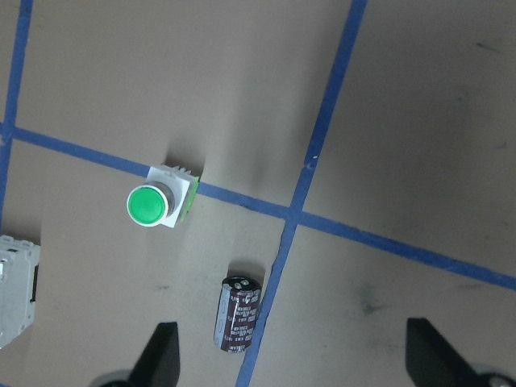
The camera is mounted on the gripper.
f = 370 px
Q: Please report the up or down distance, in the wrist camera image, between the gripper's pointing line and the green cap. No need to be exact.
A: That's 44 mm up, gripper frame.
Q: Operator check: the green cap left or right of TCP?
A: It's left for the green cap.
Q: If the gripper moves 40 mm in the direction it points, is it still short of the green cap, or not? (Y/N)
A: Y.
